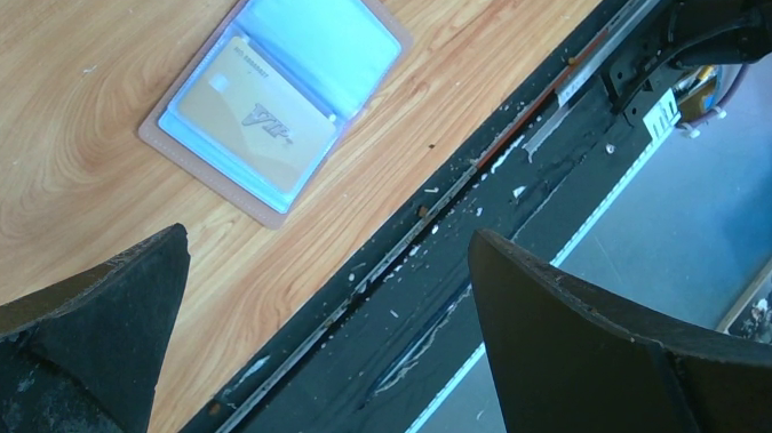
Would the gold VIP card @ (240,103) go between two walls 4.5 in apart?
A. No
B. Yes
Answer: B
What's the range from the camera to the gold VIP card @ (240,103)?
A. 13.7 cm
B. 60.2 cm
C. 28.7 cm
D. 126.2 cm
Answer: C
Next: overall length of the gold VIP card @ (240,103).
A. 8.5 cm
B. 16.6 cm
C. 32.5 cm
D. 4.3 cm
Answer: A
